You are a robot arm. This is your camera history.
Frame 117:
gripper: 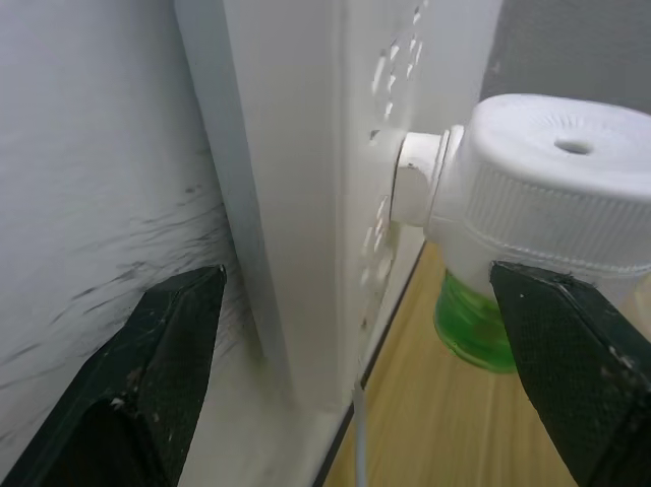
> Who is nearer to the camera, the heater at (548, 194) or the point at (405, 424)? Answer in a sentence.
Depth-wise, of the heater at (548, 194) and the point at (405, 424), the nearer is the heater at (548, 194).
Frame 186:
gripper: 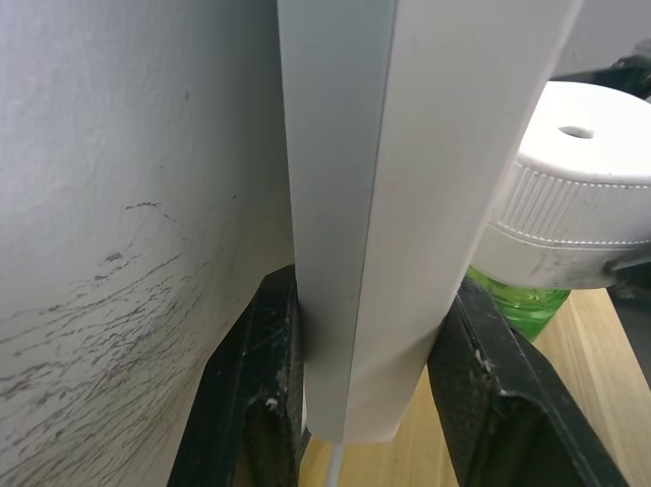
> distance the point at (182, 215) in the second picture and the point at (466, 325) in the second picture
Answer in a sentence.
A straight line from the point at (182, 215) in the second picture to the point at (466, 325) in the second picture would be 54mm long.
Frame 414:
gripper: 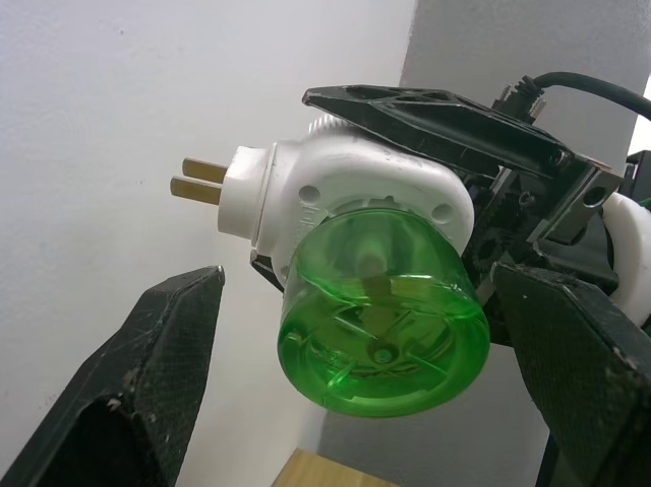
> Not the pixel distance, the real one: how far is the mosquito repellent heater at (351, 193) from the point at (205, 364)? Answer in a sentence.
The direct distance between the mosquito repellent heater at (351, 193) and the point at (205, 364) works out to 51mm.
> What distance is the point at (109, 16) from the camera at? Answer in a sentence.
The scene depth at the point at (109, 16) is 138mm.
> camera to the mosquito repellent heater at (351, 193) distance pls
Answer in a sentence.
The z-distance from the camera to the mosquito repellent heater at (351, 193) is 98mm.
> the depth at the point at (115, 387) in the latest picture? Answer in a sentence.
The camera sees the point at (115, 387) in the latest picture at a depth of 58mm.
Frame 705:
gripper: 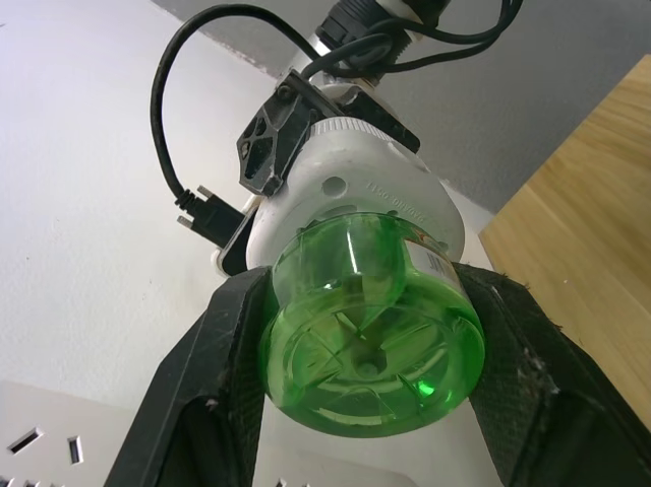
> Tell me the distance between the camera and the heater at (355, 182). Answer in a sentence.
The range from the camera to the heater at (355, 182) is 103mm.
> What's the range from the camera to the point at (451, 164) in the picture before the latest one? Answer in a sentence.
The camera is separated from the point at (451, 164) in the picture before the latest one by 101mm.
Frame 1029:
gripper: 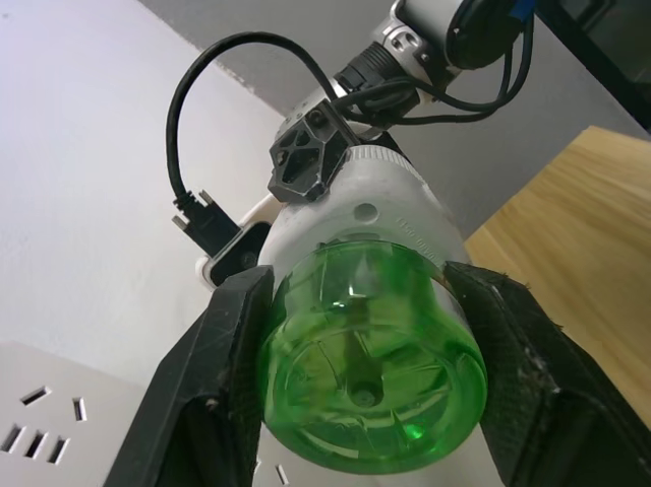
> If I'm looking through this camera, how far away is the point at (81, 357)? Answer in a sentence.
The distance between the camera and the point at (81, 357) comes out to 181mm.
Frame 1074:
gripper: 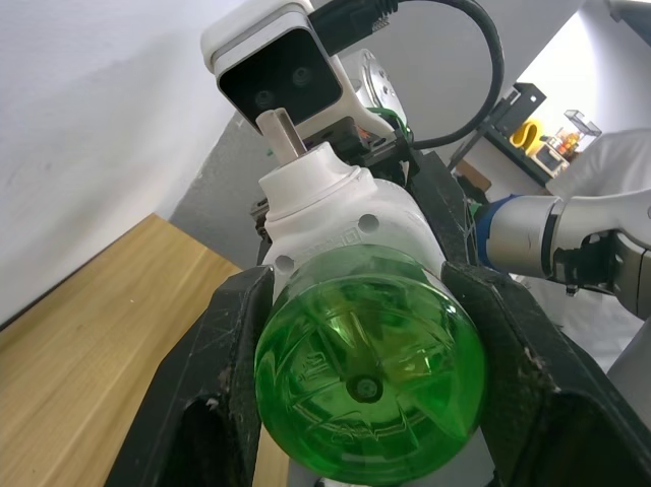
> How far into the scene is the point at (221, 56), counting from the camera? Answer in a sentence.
The distance between the lens and the point at (221, 56) is 140mm.
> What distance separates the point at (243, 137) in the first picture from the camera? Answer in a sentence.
Looking through the camera, the point at (243, 137) in the first picture is about 71mm away.
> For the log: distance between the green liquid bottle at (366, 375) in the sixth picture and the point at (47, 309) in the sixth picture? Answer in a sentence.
The distance separating the green liquid bottle at (366, 375) in the sixth picture and the point at (47, 309) in the sixth picture is roughly 397mm.
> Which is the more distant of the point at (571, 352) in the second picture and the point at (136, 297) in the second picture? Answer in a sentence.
Looking at the point at (571, 352) in the second picture and the point at (136, 297) in the second picture, the one further back is the point at (571, 352) in the second picture.
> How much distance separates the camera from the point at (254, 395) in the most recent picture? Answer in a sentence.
Relative to the camera, the point at (254, 395) in the most recent picture sits at a depth of 75mm.
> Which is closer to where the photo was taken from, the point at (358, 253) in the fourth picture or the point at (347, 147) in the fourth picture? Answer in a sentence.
Comparing the point at (358, 253) in the fourth picture with the point at (347, 147) in the fourth picture, the nearer to the camera is the point at (358, 253) in the fourth picture.
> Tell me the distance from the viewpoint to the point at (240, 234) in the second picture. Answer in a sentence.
The point at (240, 234) in the second picture lies at roughly 95mm from the camera.
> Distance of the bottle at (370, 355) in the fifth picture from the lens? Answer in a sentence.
The distance between the camera and the bottle at (370, 355) in the fifth picture comes out to 72mm.
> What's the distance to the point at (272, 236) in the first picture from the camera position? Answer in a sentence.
The point at (272, 236) in the first picture has a depth from the camera of 85mm.
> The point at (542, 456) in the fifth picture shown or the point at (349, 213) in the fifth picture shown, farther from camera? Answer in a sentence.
Looking at the point at (542, 456) in the fifth picture shown and the point at (349, 213) in the fifth picture shown, the one further back is the point at (349, 213) in the fifth picture shown.
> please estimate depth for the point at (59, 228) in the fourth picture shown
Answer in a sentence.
The z-distance from the camera to the point at (59, 228) in the fourth picture shown is 231mm.
